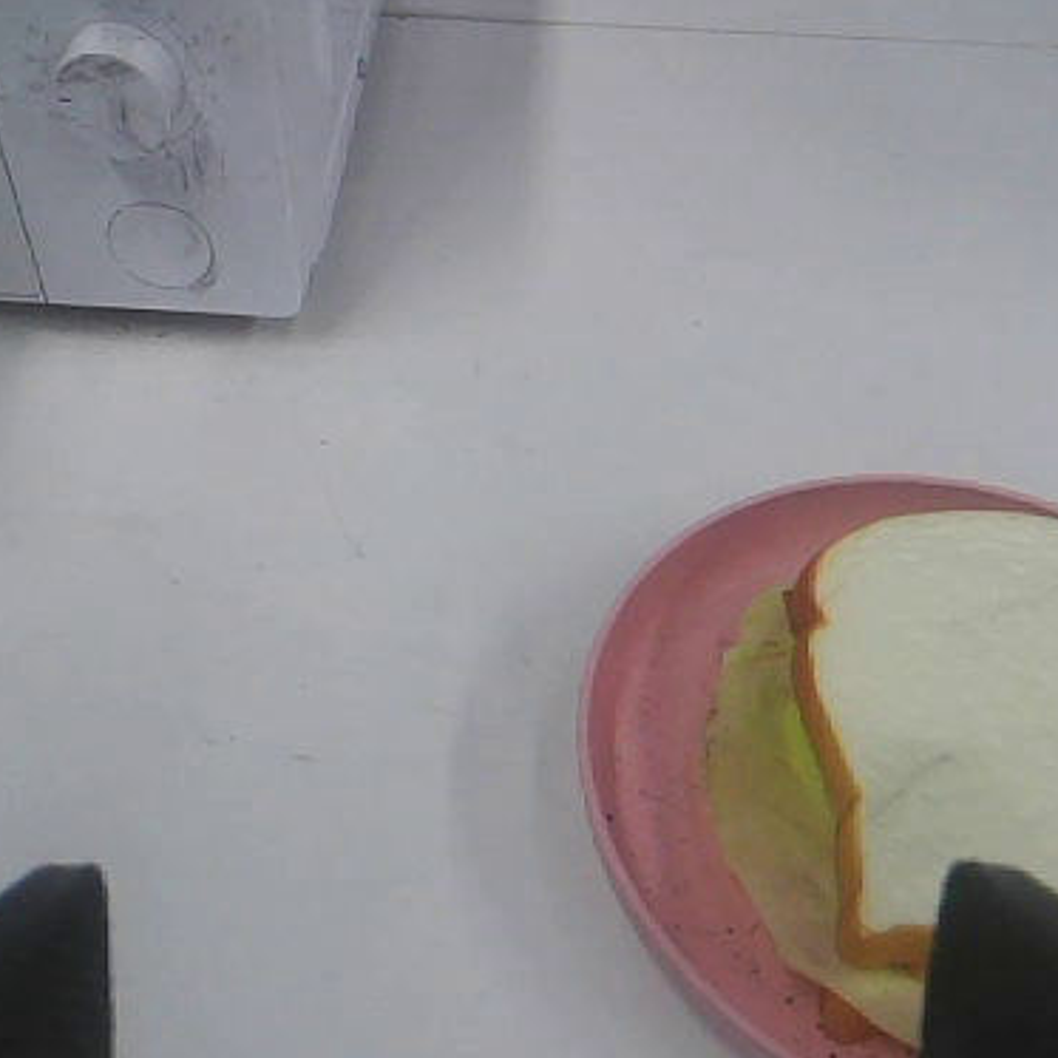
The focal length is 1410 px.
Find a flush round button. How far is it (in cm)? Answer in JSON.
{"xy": [163, 242], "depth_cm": 49.3}
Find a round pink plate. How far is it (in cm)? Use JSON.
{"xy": [648, 696], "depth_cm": 42.1}
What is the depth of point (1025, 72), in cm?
66.9
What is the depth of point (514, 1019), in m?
0.368
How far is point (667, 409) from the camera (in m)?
0.516
